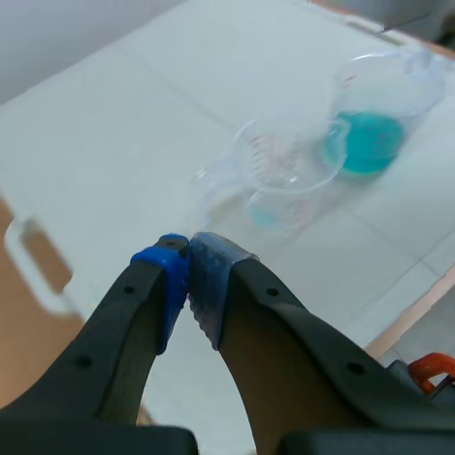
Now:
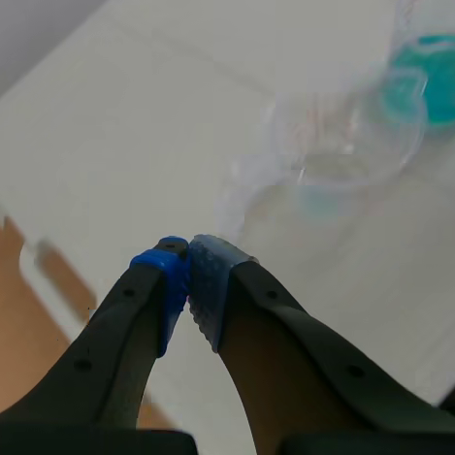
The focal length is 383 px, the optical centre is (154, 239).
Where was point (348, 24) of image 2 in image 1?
[303, 89]
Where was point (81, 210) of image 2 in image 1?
[70, 198]
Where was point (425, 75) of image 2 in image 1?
[352, 132]
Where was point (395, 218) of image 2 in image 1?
[322, 233]
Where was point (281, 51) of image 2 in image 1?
[251, 100]
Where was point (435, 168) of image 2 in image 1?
[354, 200]
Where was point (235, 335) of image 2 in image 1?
on the gripper
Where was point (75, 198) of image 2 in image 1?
[65, 188]
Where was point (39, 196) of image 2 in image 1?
[32, 183]
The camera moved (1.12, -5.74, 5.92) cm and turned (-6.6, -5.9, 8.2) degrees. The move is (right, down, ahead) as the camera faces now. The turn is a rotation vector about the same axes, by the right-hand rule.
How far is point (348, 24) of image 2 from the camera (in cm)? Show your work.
Same point in image 1: (303, 89)
Lens distortion: small
With the camera's turn undone = (303, 89) rotated by (6.6, 5.9, -8.2) degrees = (332, 2)
Shift in y = 2 − 24 = -22 px
Pixels from centre = 2 − 239 = -237 px
Depth = (focal length × move down − pixels from centre × move ahead) / shift = (383 × (-5.74) − (-237) × 5.92) / (-22) = (-2198.42 − (-1403.04)) / (-22) = -795.38 / (-22) = 36.2 cm
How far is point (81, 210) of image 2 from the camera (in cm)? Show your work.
Same point in image 1: (70, 198)
Lens distortion: small
With the camera's turn undone = (70, 198) rotated by (6.6, 5.9, -8.2) degrees = (101, 164)
Shift in y = 164 − 210 = -46 px
Pixels from centre = 164 − 239 = -75 px
Depth = (focal length × move down − pixels from centre × move ahead) / shift = (383 × (-5.74) − (-75) × 5.92) / (-46) = (-2198.42 − (-444)) / (-46) = -1754.42 / (-46) = 38.1 cm
